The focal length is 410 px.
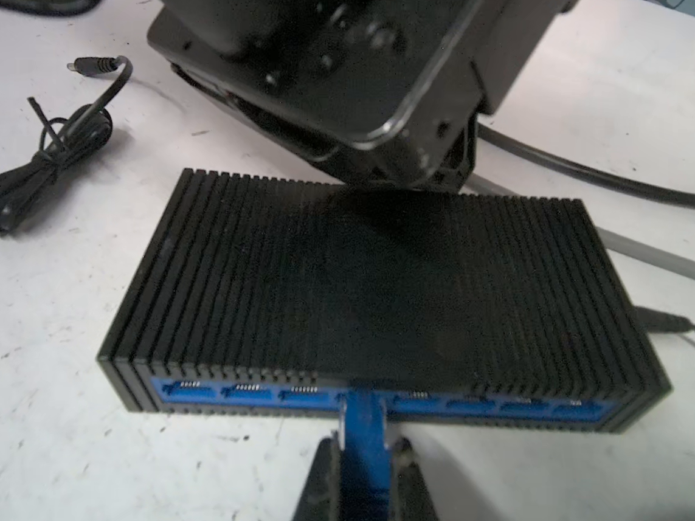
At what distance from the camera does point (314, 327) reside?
0.108 meters

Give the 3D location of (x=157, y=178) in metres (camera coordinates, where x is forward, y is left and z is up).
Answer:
(0.174, 0.079, 0.033)

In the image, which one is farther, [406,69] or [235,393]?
[235,393]

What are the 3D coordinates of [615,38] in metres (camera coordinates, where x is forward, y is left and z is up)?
(0.302, -0.212, 0.164)

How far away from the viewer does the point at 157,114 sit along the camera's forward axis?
7.95 inches

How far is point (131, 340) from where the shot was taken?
0.338ft

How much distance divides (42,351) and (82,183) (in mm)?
71

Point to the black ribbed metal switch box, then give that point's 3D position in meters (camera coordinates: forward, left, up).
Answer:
(376, 295), at (0.114, -0.008, -0.009)

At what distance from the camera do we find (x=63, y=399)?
120 mm

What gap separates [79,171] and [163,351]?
11.3cm

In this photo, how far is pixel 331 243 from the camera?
4.92 inches

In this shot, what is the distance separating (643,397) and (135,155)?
0.658 feet

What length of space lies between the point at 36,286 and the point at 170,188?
0.055 metres

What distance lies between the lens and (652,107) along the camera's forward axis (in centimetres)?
23.8

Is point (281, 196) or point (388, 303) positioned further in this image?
point (281, 196)

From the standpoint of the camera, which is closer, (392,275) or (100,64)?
(392,275)

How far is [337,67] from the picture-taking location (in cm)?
6.4

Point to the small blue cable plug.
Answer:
(364, 420)

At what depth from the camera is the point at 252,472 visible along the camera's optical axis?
0.366ft
